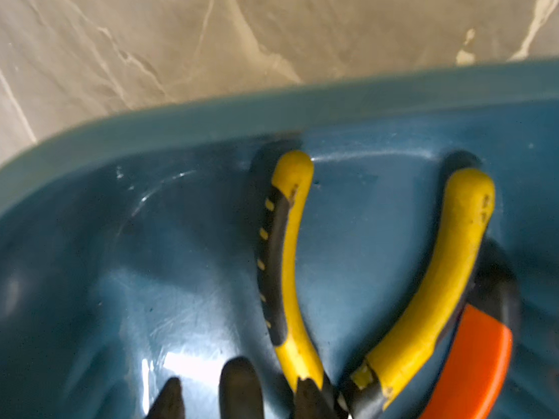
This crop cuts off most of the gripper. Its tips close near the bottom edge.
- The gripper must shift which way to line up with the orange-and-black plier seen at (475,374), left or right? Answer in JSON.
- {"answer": "right"}
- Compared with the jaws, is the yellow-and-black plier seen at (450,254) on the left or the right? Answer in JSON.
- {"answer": "right"}
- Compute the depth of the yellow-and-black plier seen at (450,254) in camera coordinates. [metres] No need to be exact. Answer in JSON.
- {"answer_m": 0.11}
